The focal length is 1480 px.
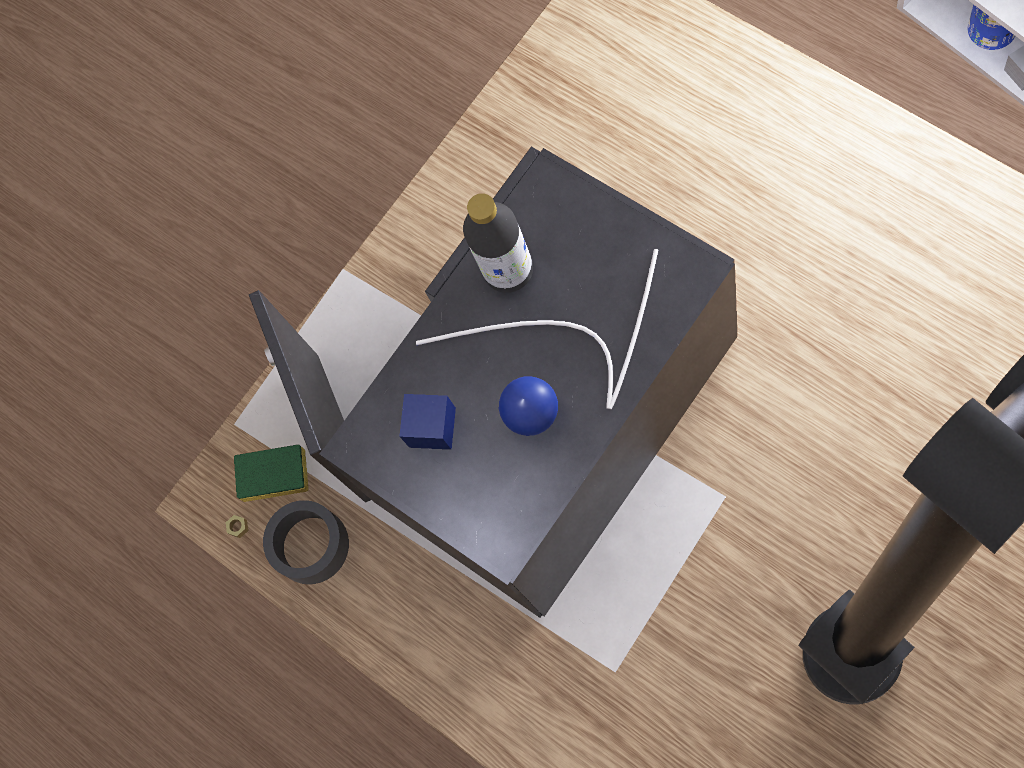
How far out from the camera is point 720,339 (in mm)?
1866

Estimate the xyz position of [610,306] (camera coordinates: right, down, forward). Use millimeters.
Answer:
(114, -90, 1712)

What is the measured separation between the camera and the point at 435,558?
1.927 m

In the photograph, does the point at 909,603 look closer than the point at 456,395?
Yes

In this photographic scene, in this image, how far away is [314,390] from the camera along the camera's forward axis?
186.4cm

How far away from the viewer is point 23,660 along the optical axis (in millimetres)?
2626

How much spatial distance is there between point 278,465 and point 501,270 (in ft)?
1.594

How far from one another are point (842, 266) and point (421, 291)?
1.868 feet

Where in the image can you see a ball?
[528,406]

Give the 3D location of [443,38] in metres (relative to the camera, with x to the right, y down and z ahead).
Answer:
(-0.133, -0.669, 2.861)

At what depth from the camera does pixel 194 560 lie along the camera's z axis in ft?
8.631

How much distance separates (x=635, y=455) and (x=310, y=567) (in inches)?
17.51

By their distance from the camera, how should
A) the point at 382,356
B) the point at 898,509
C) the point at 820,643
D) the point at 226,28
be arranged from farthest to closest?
the point at 226,28, the point at 382,356, the point at 898,509, the point at 820,643

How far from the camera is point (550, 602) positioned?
6.118 feet

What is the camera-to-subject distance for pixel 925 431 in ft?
6.154

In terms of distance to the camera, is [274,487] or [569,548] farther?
[274,487]

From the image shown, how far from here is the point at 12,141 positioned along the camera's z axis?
2.947 metres

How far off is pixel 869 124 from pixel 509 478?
29.58 inches

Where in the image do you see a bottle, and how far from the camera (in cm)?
(497, 244), 160.9 cm
